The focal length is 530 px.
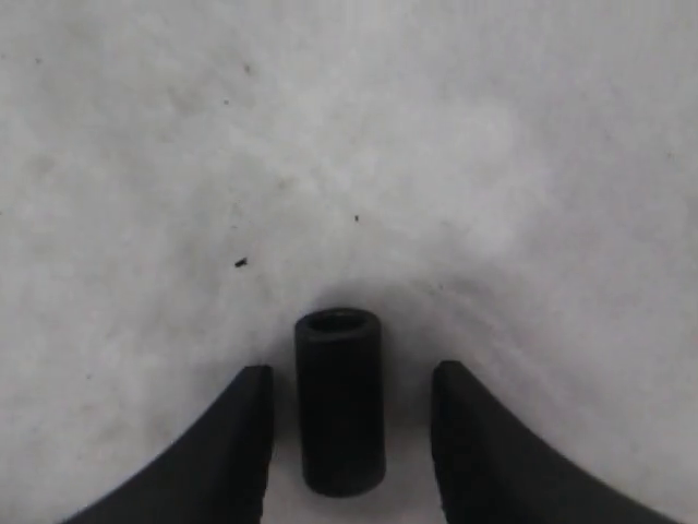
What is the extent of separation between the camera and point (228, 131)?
0.338 feet

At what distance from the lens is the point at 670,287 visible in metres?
0.112

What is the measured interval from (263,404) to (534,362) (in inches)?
2.27

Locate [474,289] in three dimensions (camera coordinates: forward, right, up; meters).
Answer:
(0.111, 0.025, -0.011)

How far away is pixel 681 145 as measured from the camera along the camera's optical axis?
0.353ft

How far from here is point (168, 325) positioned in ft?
0.361

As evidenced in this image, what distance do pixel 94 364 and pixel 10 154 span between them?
4.4 cm

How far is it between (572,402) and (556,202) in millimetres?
44

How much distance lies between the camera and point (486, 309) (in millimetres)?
112

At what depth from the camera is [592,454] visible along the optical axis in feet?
0.392

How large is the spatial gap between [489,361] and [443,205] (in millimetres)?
36

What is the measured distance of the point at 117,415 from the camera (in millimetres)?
114

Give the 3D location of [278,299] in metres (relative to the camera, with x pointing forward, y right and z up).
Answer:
(0.110, -0.015, -0.012)

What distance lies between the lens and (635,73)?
4.12 inches

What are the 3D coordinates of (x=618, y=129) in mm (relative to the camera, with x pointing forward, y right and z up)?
(106, 52, 22)

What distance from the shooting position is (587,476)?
7.6cm

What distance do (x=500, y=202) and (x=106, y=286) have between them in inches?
3.18

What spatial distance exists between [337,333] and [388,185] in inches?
1.21
